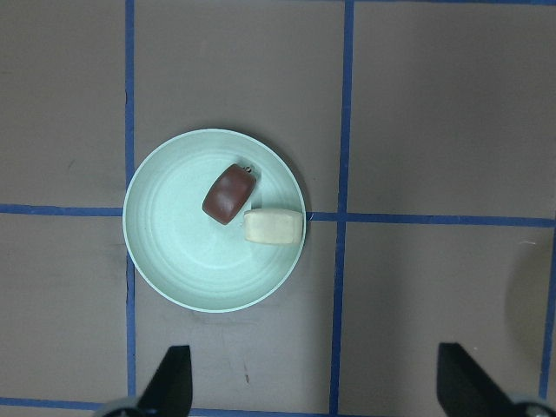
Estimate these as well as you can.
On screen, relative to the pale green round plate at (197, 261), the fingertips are lower.
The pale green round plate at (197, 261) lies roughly 0.316 m from the fingertips.
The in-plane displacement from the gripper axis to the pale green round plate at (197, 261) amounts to 0.107 m left and 0.032 m down.
